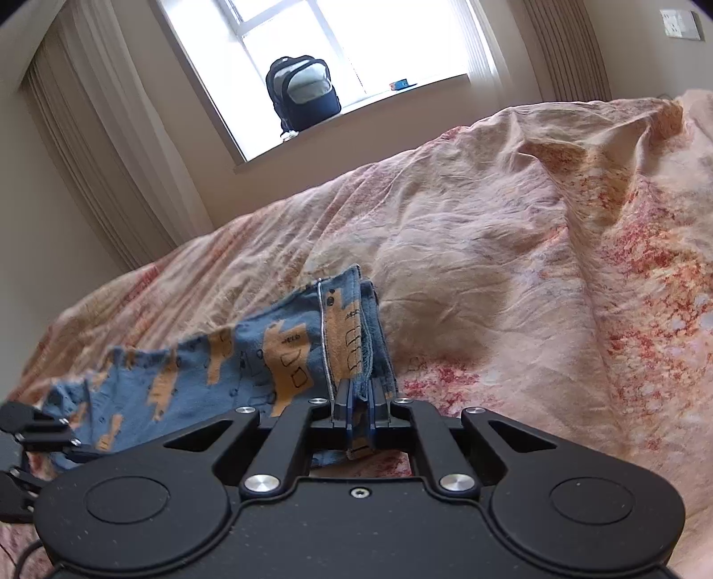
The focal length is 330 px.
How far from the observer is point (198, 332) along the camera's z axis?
1.135 ft

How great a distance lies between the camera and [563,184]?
9.10 inches

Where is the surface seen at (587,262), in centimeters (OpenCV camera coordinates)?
(14.6, -3.0, 17.8)

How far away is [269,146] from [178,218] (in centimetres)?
68.9

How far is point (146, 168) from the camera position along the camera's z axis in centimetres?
151.8

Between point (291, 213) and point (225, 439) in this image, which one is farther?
point (291, 213)

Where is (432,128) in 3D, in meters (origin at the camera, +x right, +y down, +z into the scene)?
(0.343, -0.877, 1.423)

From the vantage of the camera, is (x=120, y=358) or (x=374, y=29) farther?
(x=374, y=29)

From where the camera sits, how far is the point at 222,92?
1.459 metres

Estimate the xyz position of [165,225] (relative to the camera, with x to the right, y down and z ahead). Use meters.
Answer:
(-1.234, -0.526, 1.792)

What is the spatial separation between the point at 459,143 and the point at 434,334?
0.266 m

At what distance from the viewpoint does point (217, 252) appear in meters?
0.478

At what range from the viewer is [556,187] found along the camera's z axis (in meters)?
0.216

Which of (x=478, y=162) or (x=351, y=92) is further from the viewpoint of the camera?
(x=351, y=92)

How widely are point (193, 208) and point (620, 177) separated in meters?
1.961

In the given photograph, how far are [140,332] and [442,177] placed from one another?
471 mm

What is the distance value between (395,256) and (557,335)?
13.9 cm

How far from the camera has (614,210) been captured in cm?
20.4

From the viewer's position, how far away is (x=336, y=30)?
150.9 centimetres

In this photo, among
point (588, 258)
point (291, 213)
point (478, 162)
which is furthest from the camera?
point (291, 213)

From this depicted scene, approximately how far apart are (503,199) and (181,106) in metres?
1.888

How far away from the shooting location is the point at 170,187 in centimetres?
157.6

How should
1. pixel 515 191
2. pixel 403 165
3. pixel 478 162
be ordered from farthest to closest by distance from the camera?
1. pixel 403 165
2. pixel 478 162
3. pixel 515 191
